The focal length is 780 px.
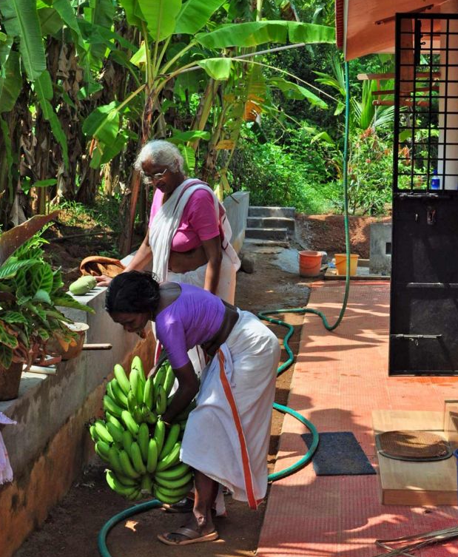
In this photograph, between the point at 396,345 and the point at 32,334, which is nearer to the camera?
the point at 32,334

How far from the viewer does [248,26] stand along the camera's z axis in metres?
8.17

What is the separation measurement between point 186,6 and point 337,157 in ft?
36.9

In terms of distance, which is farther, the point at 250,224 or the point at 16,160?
the point at 250,224

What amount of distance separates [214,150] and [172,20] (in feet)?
13.8

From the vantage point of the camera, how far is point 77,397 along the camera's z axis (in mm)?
5224

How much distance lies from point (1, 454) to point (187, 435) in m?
0.96

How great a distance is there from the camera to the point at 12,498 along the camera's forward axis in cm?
405

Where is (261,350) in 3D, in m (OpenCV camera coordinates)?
(0.18, 0.39, 4.21)

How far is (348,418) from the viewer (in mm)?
6184

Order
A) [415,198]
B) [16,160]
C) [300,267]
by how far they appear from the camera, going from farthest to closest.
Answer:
[300,267] → [16,160] → [415,198]

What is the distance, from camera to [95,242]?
392 inches

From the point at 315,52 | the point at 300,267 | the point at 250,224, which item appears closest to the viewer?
the point at 300,267

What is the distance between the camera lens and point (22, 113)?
8369 millimetres

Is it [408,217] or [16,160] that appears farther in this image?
[16,160]

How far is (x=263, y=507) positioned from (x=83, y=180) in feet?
24.9

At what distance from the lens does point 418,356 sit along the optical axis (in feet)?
16.8

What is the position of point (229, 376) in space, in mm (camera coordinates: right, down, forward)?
(0, 516, 4136)

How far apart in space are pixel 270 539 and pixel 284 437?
63.6 inches

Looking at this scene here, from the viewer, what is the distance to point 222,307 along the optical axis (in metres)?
4.20

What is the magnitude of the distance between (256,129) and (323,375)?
7950 millimetres

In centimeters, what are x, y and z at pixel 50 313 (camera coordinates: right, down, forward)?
(-95, 19, 419)

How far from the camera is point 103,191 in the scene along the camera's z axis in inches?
502
